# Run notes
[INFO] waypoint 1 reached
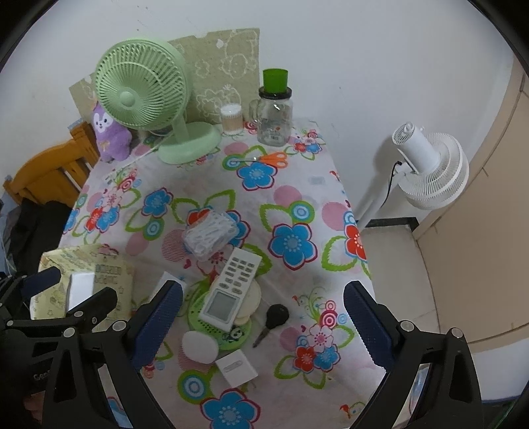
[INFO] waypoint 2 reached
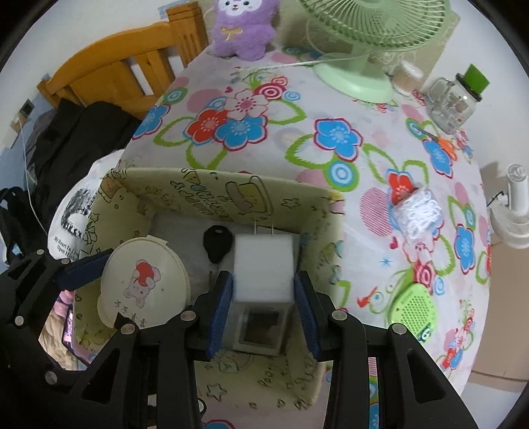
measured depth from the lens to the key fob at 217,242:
209 mm
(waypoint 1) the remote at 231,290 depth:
258 mm
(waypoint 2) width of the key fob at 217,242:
34 mm
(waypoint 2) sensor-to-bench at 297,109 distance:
273 mm
